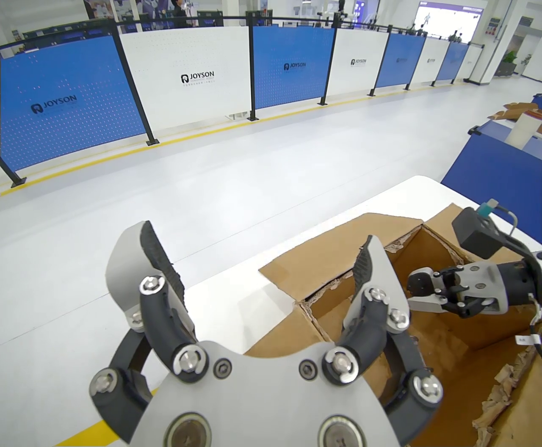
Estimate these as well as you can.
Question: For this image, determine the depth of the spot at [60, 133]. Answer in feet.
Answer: About 6.0 feet

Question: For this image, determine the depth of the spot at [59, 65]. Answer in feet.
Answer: About 5.1 feet

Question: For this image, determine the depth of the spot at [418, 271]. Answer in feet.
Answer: About 1.1 feet

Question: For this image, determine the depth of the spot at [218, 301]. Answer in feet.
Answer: About 1.4 feet

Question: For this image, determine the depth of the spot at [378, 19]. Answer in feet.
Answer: About 15.6 feet

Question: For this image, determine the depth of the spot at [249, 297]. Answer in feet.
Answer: About 1.4 feet

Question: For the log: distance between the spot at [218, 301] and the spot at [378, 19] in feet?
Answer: About 25.2 feet

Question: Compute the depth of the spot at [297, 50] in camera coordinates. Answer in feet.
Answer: About 8.8 feet

